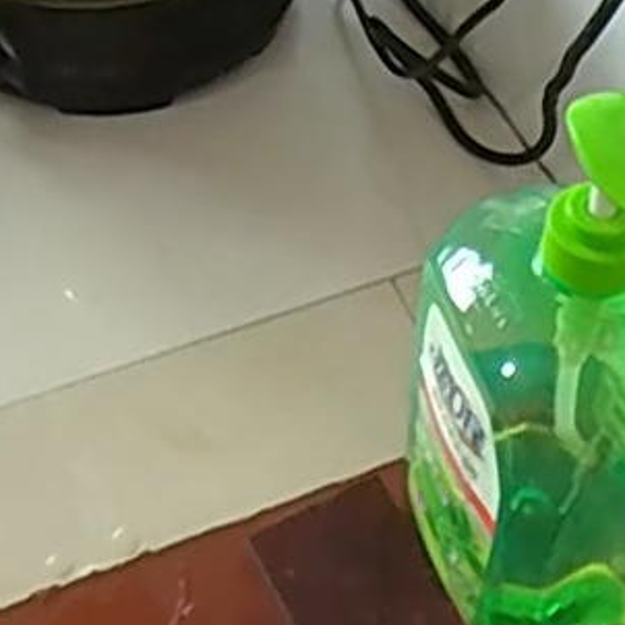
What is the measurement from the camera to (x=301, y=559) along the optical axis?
602mm

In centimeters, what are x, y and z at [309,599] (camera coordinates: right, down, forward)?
(-0.2, 13.3, 59.2)

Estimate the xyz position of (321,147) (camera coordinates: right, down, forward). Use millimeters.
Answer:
(7, -122, 901)

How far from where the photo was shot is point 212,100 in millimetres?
876

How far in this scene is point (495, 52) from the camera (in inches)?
35.48

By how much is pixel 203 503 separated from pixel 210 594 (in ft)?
0.254

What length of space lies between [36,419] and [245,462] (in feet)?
0.384

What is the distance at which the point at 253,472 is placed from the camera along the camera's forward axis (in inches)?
27.10

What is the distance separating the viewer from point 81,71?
2.691 feet

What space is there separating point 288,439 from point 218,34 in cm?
31.5

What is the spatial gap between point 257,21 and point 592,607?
48.2 centimetres

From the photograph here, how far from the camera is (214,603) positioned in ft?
1.982

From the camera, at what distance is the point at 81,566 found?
25.37 inches

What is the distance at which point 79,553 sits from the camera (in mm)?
648

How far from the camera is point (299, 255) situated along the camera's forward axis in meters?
0.923

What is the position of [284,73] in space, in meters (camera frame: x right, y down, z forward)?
(-0.020, -0.175, 0.885)
